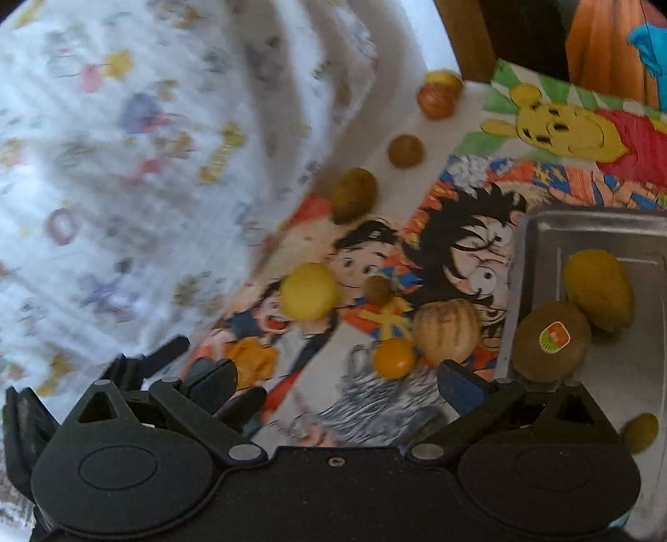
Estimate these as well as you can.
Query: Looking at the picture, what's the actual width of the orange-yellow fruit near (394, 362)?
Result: 3.3 cm
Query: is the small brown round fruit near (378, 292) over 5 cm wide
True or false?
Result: false
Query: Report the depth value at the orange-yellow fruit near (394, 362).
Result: 23.4 cm
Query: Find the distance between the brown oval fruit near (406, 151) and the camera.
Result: 37.2 cm
